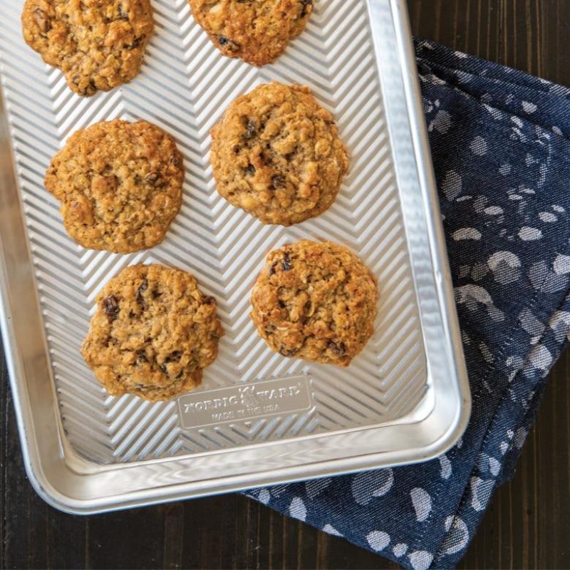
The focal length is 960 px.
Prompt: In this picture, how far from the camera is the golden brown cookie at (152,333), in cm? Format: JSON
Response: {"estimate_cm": 52.7}

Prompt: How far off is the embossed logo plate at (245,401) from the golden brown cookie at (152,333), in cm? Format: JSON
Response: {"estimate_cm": 6.9}

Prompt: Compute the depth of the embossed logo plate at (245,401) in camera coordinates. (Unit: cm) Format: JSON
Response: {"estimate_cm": 55.3}

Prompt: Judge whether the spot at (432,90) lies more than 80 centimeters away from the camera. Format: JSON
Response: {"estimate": false}

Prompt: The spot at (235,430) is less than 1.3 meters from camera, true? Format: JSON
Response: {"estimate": true}

